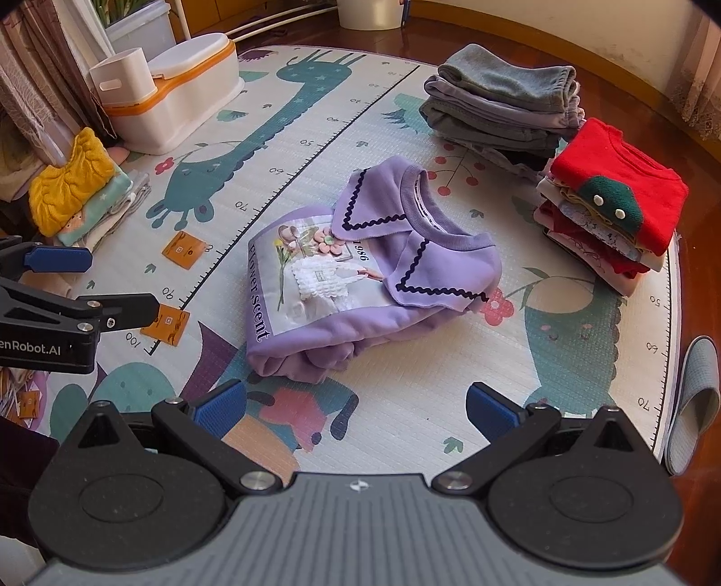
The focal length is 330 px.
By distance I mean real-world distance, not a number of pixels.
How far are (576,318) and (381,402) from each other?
31.3 centimetres

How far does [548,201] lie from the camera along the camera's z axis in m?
0.444

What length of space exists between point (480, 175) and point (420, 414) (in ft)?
1.431

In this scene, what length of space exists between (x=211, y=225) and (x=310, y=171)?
0.204m

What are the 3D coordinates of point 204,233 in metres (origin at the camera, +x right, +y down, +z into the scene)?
(-0.261, -0.121, 0.532)

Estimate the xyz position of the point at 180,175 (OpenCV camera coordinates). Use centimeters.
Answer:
(-37.8, -27.7, 61.9)

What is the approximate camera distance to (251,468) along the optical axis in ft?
0.193

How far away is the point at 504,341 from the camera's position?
0.415 meters

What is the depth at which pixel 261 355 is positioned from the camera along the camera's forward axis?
0.361 m

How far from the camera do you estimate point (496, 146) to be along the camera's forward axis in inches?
19.69

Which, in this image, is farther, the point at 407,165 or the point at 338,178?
the point at 338,178

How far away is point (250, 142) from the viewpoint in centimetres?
64.6

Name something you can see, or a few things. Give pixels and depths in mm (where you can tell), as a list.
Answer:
- folded lilac sweatshirt [360, 275]: 415 mm
- red jumper [618, 193]: 308 mm
- slipper [694, 400]
- white-and-orange box [180, 90]: 605 mm
- play mat [563, 360]: 394 mm

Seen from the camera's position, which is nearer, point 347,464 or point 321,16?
point 347,464

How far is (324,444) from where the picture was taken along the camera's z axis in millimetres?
371

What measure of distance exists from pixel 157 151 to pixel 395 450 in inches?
32.66

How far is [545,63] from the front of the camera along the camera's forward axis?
878 millimetres

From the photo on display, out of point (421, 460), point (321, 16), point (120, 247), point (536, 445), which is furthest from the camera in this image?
point (321, 16)
